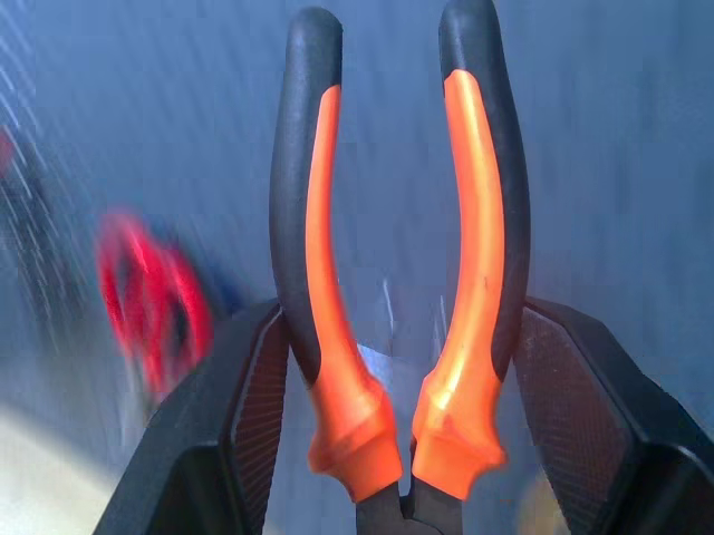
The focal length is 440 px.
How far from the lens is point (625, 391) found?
6.4cm

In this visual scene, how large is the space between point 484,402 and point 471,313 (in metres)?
0.018

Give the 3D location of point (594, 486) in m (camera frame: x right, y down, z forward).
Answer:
(0.037, 0.033, 0.066)

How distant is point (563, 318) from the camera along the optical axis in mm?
80

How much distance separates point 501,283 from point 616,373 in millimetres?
24

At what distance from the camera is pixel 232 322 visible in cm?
8.7

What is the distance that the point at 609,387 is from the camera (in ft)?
0.212

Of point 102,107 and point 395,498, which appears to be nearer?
point 395,498

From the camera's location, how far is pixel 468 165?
0.083 meters

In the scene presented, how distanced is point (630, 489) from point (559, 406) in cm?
1.7

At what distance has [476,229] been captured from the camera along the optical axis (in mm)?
82

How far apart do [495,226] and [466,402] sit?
1.33 inches

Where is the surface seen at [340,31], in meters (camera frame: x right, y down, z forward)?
(-0.002, -0.048, 0.089)

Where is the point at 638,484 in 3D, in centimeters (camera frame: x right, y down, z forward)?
(3.9, 3.0, 6.0)

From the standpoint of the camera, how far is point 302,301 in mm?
83

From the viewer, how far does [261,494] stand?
7.1cm

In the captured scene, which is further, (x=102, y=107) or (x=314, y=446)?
(x=102, y=107)

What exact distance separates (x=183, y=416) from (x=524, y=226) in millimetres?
67

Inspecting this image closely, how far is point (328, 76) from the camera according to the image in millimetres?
84
